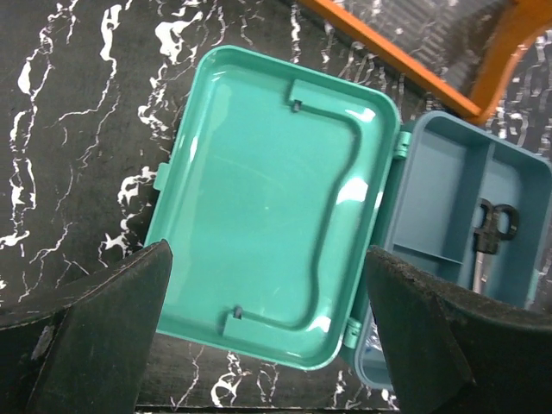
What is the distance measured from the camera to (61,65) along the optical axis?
0.295 metres

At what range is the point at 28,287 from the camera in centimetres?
29.4

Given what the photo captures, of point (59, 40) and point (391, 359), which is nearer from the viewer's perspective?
point (391, 359)

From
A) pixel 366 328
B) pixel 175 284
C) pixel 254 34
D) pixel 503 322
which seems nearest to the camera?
pixel 503 322

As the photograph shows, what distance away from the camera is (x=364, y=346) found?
0.787ft

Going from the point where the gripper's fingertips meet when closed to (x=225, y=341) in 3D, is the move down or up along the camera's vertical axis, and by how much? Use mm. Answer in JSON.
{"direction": "down", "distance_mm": 78}

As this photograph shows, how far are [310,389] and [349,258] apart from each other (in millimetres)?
200

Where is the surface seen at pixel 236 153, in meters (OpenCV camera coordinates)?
(-0.026, -0.044, 0.267)

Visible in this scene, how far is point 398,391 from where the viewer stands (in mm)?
109

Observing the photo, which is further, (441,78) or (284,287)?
(441,78)

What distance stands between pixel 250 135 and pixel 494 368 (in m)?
0.231

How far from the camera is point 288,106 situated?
0.889 feet

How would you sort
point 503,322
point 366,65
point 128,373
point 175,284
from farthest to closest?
point 366,65, point 175,284, point 128,373, point 503,322

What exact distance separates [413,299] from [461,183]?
9.18 inches

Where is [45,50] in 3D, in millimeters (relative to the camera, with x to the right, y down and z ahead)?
(-196, -138, 291)

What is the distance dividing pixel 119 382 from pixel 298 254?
18.3 cm

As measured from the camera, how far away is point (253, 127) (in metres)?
0.268

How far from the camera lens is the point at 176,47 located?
12.65 inches

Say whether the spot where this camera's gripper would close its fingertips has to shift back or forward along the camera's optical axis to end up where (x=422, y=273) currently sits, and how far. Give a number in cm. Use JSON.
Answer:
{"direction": "back", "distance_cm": 4.2}

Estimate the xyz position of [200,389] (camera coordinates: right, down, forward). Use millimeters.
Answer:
(-70, 182, 340)

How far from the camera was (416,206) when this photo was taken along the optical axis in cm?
28.0

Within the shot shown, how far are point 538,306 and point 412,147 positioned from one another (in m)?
0.392

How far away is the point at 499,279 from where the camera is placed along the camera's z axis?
0.309 m

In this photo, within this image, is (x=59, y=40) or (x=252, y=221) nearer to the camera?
(x=252, y=221)

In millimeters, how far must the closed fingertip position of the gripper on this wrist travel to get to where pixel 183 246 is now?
130

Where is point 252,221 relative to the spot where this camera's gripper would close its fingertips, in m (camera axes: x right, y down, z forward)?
(-0.012, -0.010, 0.118)

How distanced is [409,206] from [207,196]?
16.5 cm
